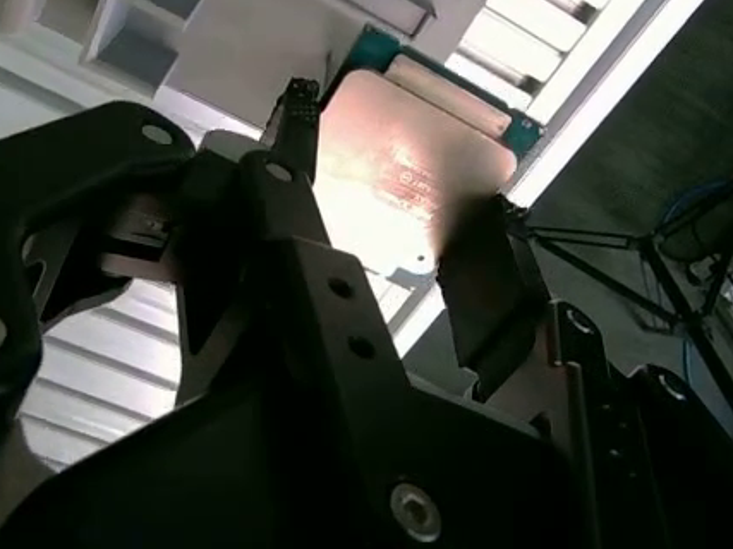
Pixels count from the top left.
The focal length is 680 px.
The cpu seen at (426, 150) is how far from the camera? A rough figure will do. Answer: 14 centimeters
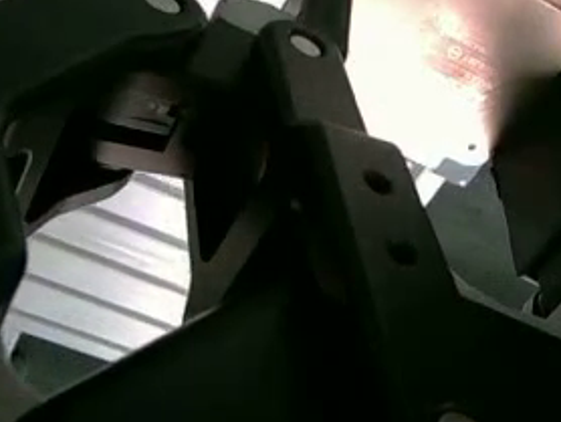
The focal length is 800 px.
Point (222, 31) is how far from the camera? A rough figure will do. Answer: 11 centimeters
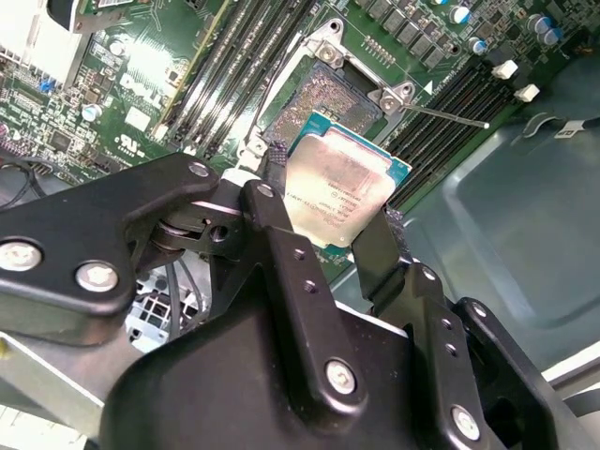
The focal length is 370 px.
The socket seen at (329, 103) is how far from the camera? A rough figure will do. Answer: 22 centimeters
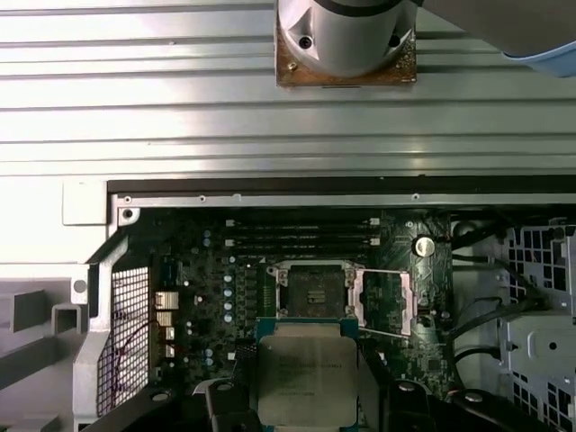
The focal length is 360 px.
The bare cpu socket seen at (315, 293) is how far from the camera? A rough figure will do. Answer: 37 centimeters
